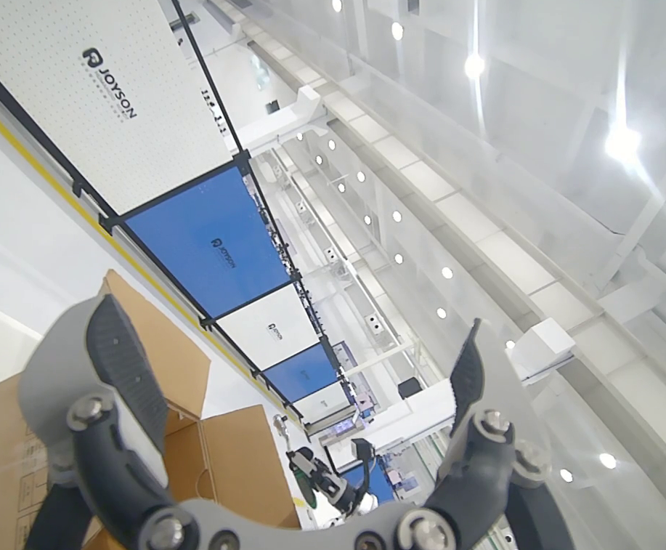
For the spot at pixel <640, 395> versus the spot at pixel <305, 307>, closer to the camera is the spot at pixel <305, 307>.
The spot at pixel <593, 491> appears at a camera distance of 18.1 feet.
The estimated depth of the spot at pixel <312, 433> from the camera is 20.1 feet.
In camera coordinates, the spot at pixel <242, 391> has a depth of 12.4 feet.
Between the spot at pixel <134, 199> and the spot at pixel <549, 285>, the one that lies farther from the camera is the spot at pixel <549, 285>.
